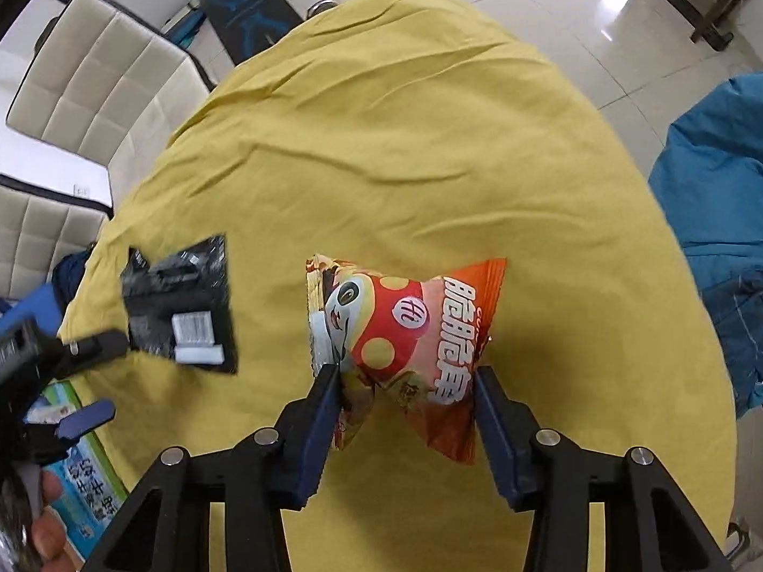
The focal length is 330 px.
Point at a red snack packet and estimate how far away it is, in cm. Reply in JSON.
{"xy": [406, 339], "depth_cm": 10.3}
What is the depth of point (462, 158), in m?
0.14
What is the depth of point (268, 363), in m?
0.17
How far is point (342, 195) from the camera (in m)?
0.15
